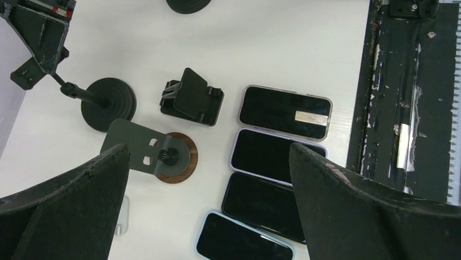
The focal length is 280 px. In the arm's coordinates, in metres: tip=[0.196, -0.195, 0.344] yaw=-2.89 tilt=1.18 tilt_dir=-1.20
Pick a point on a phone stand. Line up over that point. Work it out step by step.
Phone stand: at (191, 101)
Spot straight below the gripper: (267, 178)
Offset right in the image ≈ -0.111 m
Offset up in the image ≈ 0.124 m
Image right, in the arm's axes = (cos(yaw), sin(yaw)) = (cos(-2.89), sin(-2.89)) = (-0.969, -0.249)
Image up, in the arm's axes = (-sin(yaw), cos(yaw)) = (0.249, -0.969)
Move = offset right * image right + offset up * image up = -0.111 * (-0.969, -0.249) + 0.124 * (0.249, -0.969) = (0.138, -0.093) m
Target = tip + move = (0.196, -0.195) + (0.138, -0.093) = (0.334, -0.288) m
Length of the move = sqrt(0.138^2 + (-0.093)^2) = 0.166 m
Already lined up (within 0.02 m)? 0.166 >= 0.02, so no
